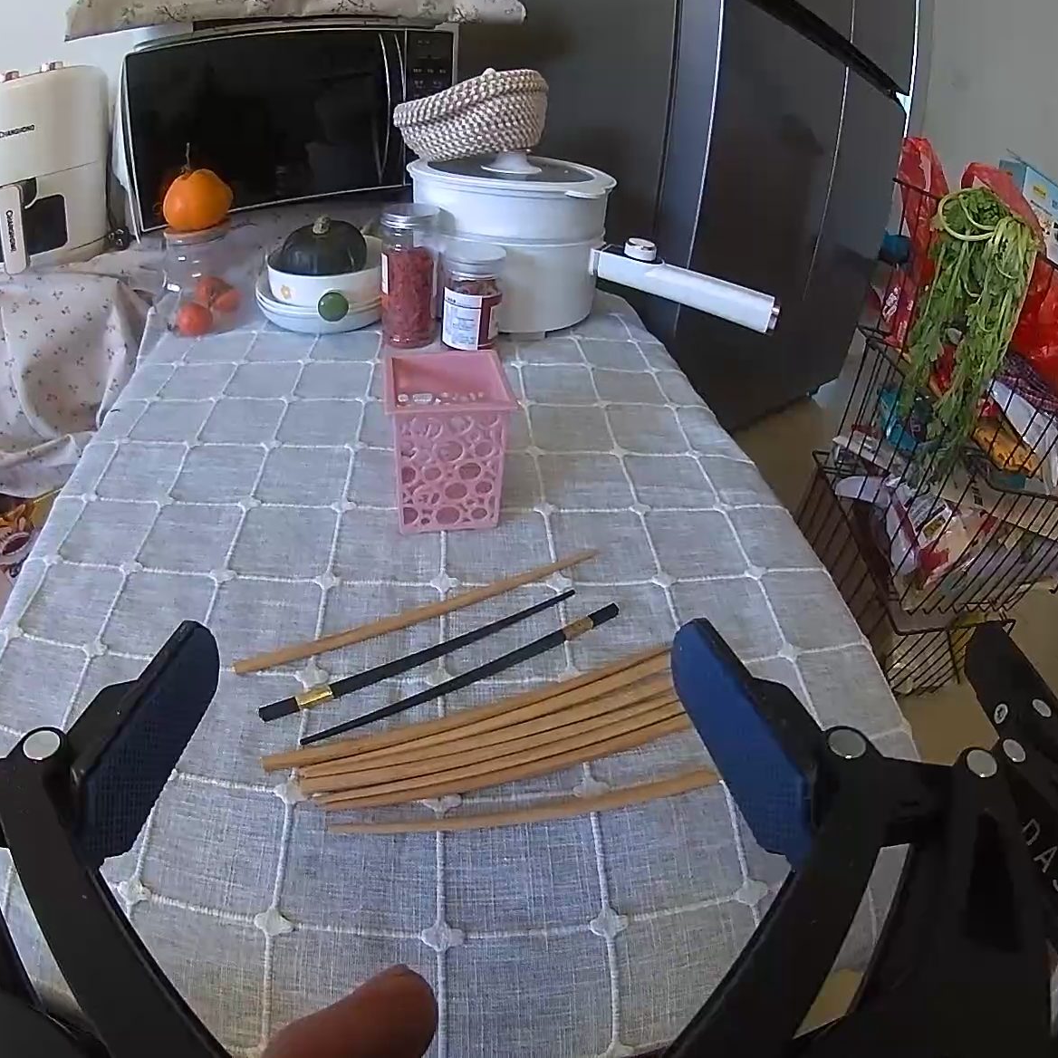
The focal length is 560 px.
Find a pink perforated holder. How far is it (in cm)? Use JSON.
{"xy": [450, 406], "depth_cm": 32.0}
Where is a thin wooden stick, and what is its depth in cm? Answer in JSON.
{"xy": [395, 622], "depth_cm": 31.6}
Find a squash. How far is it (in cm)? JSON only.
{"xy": [324, 245], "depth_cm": 57.7}
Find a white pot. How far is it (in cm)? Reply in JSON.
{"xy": [531, 205], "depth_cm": 49.9}
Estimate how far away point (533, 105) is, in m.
0.50
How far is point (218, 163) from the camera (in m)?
0.59
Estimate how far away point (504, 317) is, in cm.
58.0
